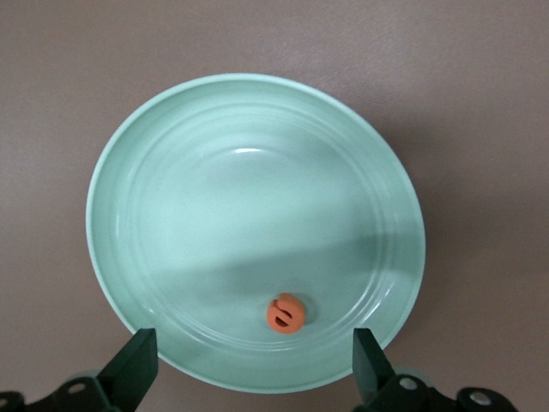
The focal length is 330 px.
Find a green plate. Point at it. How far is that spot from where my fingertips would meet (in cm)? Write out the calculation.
Where the fingertips would meet: at (256, 335), depth: about 16.4 cm
Green plate: at (243, 189), depth: about 20.1 cm
Forward = object depth - fingertip depth = 20.1 - 16.4 = 3.7 cm
Right of the fingertips: about -1.0 cm
Down from the fingertips: about -7.5 cm
Distance = sqrt(forward^2 + right^2 + down^2) = sqrt(3.7^2 + (-1.0)^2 + (-7.5)^2) = 8.4 cm
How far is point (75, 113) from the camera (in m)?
0.205
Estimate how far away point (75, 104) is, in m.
0.203
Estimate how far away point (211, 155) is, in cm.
19.6
